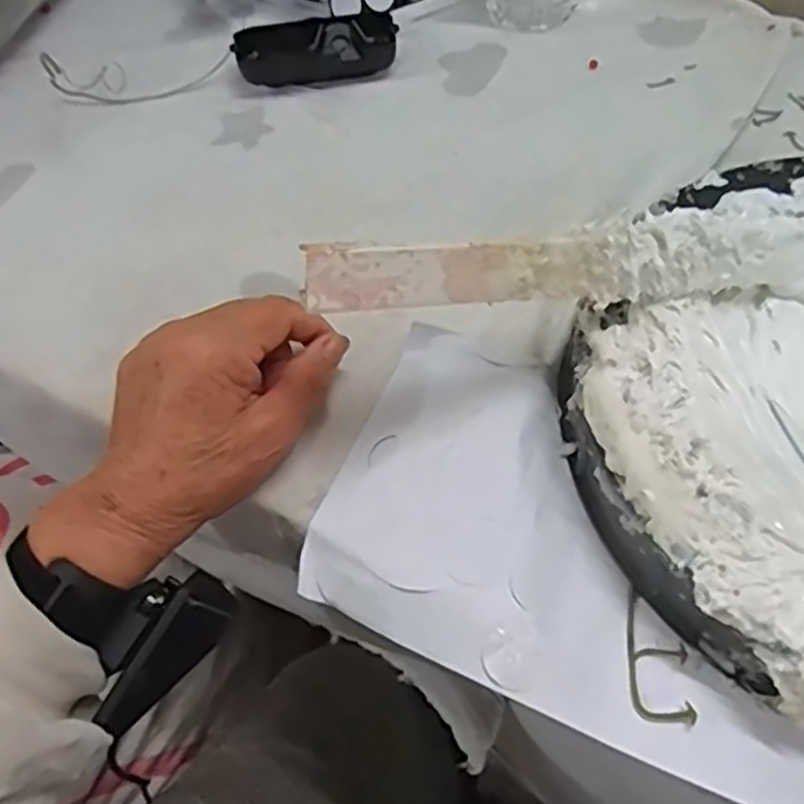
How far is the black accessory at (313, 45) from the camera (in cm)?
52.5
